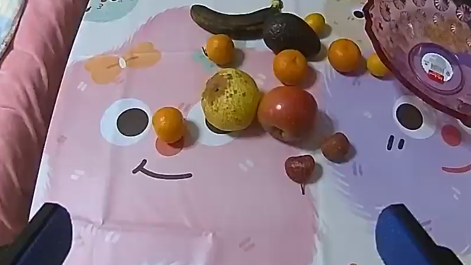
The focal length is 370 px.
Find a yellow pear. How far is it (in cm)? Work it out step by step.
Position in the image: (229, 98)
Edge pixels: (222, 133), (238, 68)
Span in pixels = sqrt((238 - 222)**2 + (133 - 68)**2) = 67 px
True span ~ 7.5 cm
Distance from the camera = focal length * true span / span in pixels = 370 * 7.5 / 67 = 41.4 cm
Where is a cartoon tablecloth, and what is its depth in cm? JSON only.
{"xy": [222, 235], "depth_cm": 36.9}
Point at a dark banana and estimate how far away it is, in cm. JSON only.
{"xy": [229, 18], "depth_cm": 50.7}
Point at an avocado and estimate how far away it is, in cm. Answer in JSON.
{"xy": [288, 35], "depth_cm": 46.4}
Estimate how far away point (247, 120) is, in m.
0.408
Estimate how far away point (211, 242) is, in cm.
36.5
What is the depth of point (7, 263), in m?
0.075
